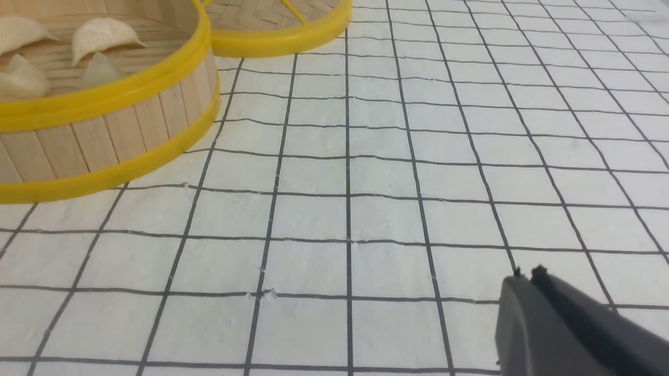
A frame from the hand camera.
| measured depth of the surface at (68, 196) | 295 mm |
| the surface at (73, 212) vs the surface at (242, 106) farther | The surface at (242, 106) |
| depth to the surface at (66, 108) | 261 mm |
